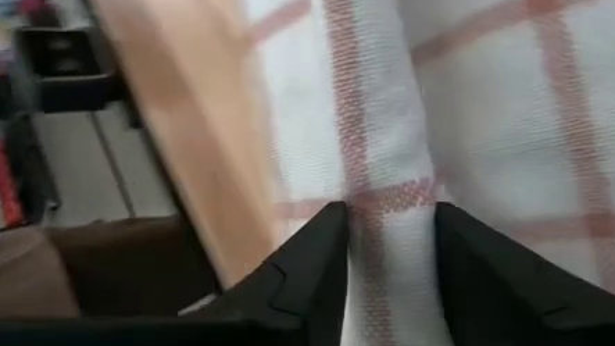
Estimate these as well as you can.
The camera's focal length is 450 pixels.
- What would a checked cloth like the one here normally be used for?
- Drying dishes or wiping things
- I'm checking: the ridge at column 389, row 242 further than 4 cm from the camera?
- yes
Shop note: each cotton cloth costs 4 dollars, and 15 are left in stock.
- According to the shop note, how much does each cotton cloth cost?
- 4 dollars
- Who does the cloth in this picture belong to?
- Can't tell from the photo
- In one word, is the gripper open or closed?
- Open
